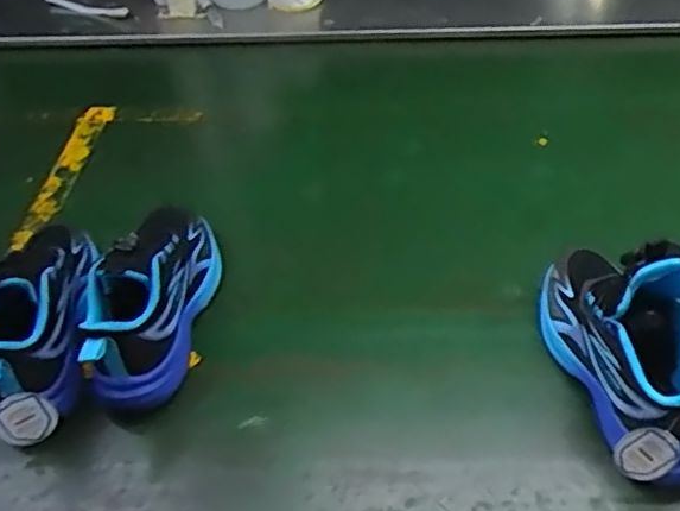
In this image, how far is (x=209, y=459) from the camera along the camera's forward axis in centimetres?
62.5

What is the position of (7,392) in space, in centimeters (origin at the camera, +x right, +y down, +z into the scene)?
(-27.1, 11.2, 61.2)

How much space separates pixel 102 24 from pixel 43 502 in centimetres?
76.8

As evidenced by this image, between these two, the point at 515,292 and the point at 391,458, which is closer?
the point at 391,458

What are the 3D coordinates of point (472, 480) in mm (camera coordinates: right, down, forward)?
(110, 185, 589)

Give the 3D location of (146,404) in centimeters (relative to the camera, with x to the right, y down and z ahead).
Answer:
(-16.8, 13.0, 64.5)

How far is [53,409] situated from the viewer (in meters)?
0.632

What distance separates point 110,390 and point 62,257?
14.9 centimetres

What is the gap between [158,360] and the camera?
643 mm

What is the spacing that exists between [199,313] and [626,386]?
0.405 metres

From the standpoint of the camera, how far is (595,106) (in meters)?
0.954

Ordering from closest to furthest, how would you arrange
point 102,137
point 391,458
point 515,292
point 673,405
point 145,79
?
point 673,405 → point 391,458 → point 515,292 → point 102,137 → point 145,79

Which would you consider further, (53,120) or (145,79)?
(145,79)

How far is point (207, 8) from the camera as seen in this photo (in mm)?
1134

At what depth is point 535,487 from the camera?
1.891ft

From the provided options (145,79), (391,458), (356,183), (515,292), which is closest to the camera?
(391,458)

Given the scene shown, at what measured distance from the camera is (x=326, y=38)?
1105 mm

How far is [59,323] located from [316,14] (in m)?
0.707

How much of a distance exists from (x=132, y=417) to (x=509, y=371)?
0.342 metres

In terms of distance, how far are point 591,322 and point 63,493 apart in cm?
46.5

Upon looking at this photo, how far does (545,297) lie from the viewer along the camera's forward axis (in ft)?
2.229

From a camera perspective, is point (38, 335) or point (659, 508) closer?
point (659, 508)

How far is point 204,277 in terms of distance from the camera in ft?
2.407
